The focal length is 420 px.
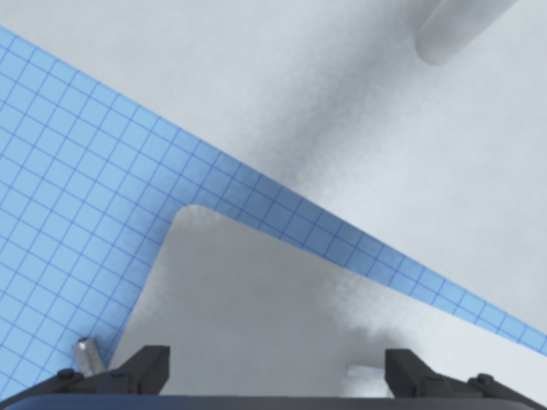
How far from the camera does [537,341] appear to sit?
7.55 inches

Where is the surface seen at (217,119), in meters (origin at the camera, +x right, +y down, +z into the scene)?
(-0.113, -0.172, 0.851)

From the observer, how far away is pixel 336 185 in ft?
2.764

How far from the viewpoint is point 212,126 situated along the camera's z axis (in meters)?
0.852

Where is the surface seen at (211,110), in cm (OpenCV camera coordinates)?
(-12.5, -19.1, 85.2)

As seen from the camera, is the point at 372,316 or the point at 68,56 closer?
the point at 372,316

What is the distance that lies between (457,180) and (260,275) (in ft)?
2.452

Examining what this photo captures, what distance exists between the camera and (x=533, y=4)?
2.731 ft

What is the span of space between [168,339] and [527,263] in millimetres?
849

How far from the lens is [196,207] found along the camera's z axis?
0.646 feet

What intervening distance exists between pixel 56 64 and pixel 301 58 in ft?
2.314

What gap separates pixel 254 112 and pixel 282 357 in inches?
27.72

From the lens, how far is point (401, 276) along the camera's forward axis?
19.4 cm

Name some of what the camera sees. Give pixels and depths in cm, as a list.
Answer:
- battery [88,357]: 18.8 cm

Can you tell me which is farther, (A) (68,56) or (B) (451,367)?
(A) (68,56)

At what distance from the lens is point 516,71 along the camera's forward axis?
2.732ft

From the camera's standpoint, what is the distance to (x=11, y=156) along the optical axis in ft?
0.657
